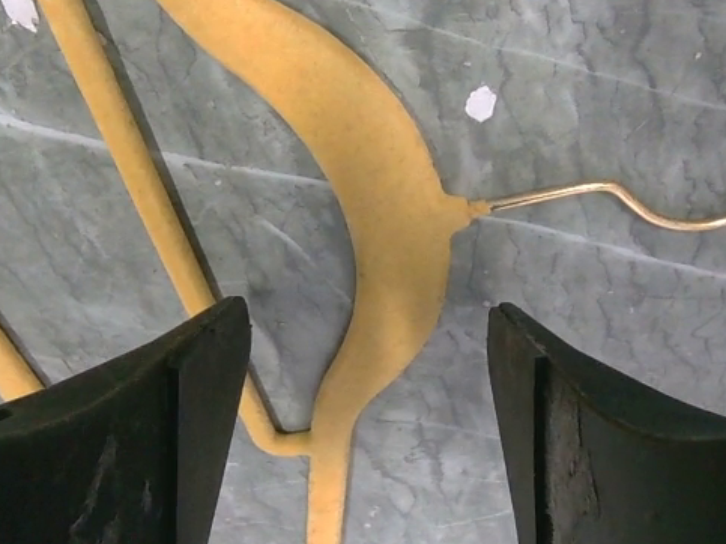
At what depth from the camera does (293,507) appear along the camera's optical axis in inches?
8.40

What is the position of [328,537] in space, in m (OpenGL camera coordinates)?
(-0.012, -0.097, -0.223)

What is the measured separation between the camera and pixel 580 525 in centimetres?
7.8

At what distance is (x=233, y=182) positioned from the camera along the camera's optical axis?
0.138 m

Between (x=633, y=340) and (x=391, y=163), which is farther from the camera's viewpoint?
(x=633, y=340)

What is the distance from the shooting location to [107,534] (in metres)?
0.080

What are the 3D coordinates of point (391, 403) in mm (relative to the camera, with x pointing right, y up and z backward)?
(9, -39, -181)

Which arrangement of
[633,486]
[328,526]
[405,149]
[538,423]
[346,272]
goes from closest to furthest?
[633,486]
[538,423]
[405,149]
[346,272]
[328,526]

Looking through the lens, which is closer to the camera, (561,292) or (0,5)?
(0,5)

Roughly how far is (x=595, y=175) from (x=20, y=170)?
0.436 feet

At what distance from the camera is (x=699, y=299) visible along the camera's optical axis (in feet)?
0.505

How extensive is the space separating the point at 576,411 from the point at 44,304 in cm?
14.1

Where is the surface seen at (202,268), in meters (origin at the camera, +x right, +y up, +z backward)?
(-0.041, 0.001, -0.153)

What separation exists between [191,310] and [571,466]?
10.9cm

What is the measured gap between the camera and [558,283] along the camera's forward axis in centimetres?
15.2

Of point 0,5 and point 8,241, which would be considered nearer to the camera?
point 0,5

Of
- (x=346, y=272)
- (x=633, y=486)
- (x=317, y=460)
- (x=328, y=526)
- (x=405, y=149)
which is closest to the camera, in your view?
(x=633, y=486)

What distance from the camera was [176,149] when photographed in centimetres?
13.3

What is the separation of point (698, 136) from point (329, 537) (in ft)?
0.596

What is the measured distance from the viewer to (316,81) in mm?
120

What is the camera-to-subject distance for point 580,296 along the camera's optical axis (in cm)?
15.4

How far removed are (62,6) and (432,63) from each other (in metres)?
0.074

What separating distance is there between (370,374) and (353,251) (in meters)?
0.043
